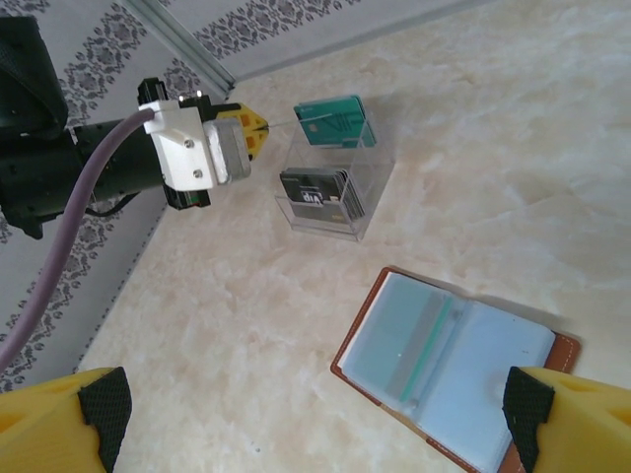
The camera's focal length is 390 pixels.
- Check whether the distance from the camera to the surface at column 50, row 121 exceeds 60 cm. Write 1 for yes and 0 for no.
- 0
- Determine whether the surface at column 189, row 308 is positioned at a distance of less than 36 cm from the camera. Write 1 for yes and 0 for no.
- 0
- What's the z-distance of the surface at column 164, row 347 from the camera, in centimeters?
- 51.0 cm or so.
- Depth estimate for the surface at column 426, row 381, please. [centimeters]
- The depth is 27.3 cm.
- What is the Euclidean distance between the surface at column 269, row 455 and the surface at column 50, row 121, in centimeters?
- Close to 30.8 cm.
- If I drew a straight line from the surface at column 92, row 419 to the surface at column 164, row 347, how long would it be, in centimeters?
- Around 46.9 cm, point to point.
- Report the point-to-point distance between the surface at column 189, row 308 and the surface at column 526, row 114. [centimeters]
- Estimated: 44.4 cm.
